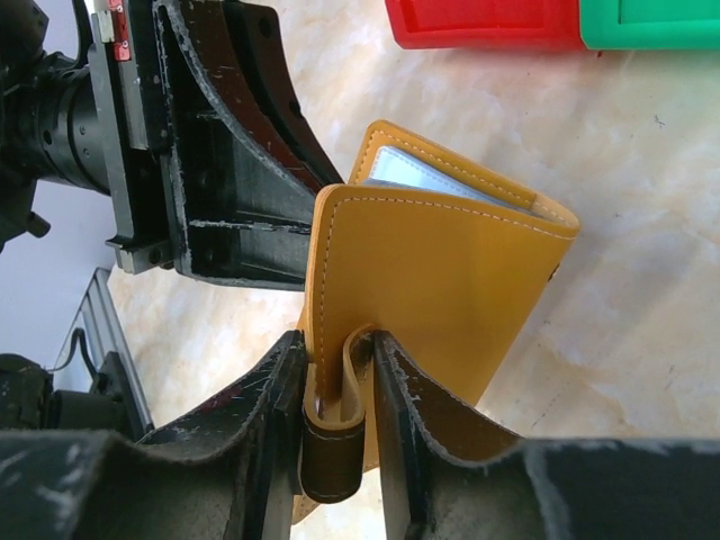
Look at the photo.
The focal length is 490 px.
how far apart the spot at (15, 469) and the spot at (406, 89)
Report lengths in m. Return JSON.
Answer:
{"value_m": 0.314}
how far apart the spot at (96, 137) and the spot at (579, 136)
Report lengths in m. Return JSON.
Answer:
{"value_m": 0.203}
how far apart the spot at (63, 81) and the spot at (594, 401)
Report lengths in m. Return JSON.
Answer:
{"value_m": 0.246}
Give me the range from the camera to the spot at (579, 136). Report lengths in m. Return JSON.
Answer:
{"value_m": 0.217}
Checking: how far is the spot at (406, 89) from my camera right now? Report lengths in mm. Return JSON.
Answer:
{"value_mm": 313}
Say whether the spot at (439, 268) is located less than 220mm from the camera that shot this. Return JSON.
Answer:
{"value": true}
